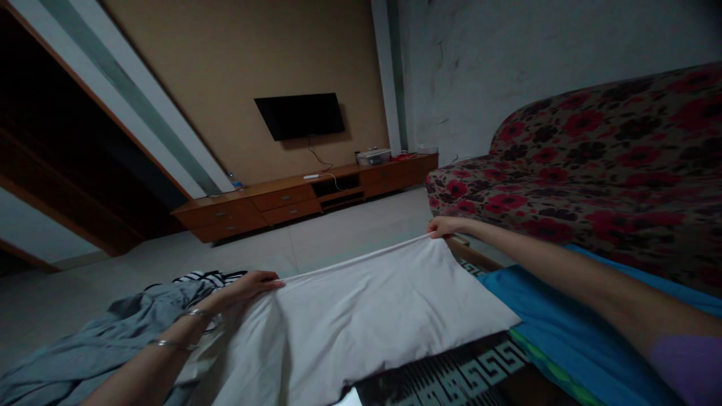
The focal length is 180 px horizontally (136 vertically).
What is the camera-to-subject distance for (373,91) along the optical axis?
1.823m

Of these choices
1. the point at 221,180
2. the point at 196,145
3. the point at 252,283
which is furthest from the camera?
the point at 221,180

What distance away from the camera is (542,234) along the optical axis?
734 millimetres

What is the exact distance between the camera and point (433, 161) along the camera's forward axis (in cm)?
205.6

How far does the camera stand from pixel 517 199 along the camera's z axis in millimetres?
795

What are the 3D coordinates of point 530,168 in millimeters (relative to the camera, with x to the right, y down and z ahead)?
(1052, -341, 1107)

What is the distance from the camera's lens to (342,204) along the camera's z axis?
1932mm

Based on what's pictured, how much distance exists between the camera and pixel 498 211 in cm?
81.8

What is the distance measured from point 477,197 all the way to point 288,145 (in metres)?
1.763

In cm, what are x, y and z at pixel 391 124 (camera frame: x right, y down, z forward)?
(32.3, -131.3, 205.3)

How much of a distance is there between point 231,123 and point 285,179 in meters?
0.722

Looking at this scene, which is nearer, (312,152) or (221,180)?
(221,180)

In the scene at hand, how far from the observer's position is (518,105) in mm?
1288

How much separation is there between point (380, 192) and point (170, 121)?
1.857 meters

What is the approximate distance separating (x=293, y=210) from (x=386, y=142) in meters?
1.612

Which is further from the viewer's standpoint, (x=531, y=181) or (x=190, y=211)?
(x=190, y=211)

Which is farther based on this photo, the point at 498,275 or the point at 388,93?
the point at 388,93

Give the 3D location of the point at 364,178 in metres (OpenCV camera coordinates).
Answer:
(0.002, -0.406, 1.786)

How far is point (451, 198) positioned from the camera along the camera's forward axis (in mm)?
1045

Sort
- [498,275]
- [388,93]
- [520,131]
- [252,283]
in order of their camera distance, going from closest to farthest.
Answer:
[252,283], [498,275], [520,131], [388,93]

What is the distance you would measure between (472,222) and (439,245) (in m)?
0.133

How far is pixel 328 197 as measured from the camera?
5.666 ft

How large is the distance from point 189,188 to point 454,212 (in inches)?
87.37
